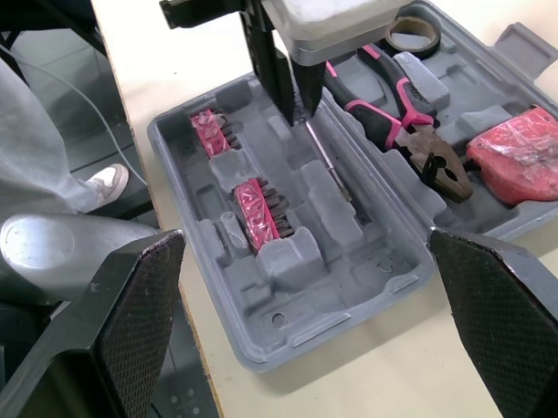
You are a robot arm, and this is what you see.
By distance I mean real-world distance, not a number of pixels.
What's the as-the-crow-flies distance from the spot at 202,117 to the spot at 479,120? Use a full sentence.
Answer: A string stretched from the spot at 202,117 to the spot at 479,120 would measure 197 millimetres.
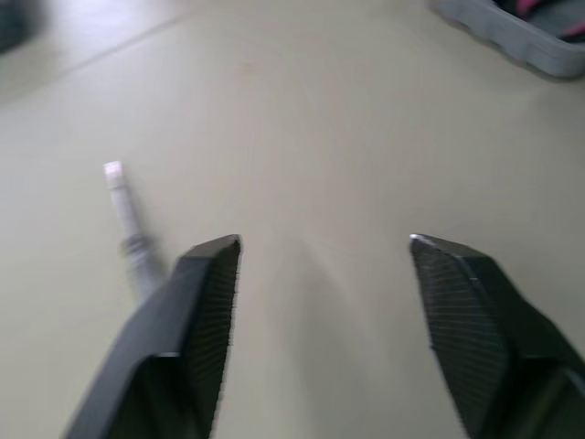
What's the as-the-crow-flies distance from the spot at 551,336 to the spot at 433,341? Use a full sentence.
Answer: A string stretched from the spot at 551,336 to the spot at 433,341 would measure 27 millimetres.
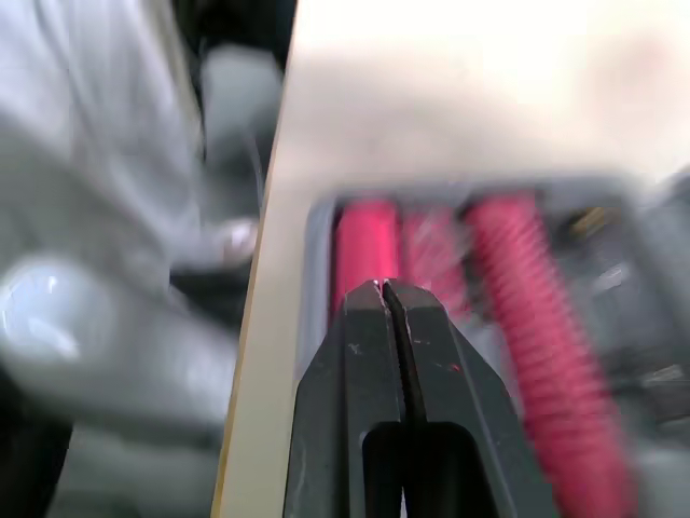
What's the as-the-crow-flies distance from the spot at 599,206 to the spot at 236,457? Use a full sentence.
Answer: A string stretched from the spot at 599,206 to the spot at 236,457 would measure 146 millimetres.
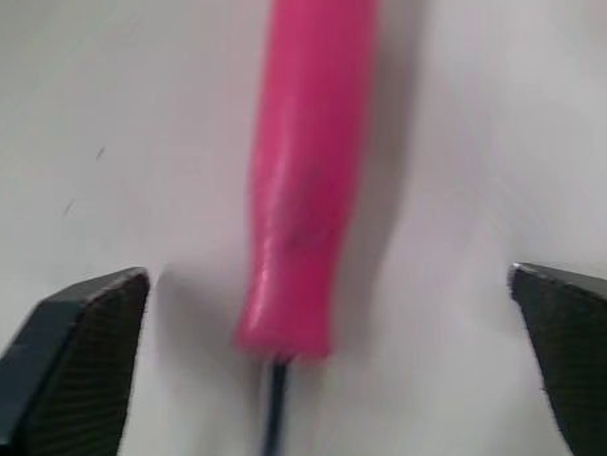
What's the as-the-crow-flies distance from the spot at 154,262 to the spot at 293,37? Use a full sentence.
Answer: A string stretched from the spot at 154,262 to the spot at 293,37 would measure 51 millimetres.
